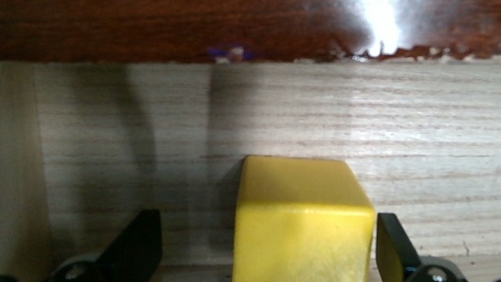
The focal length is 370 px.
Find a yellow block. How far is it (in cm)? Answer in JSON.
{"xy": [306, 218], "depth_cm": 13.0}
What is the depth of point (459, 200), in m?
0.18
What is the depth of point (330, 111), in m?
0.17
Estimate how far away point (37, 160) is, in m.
0.16
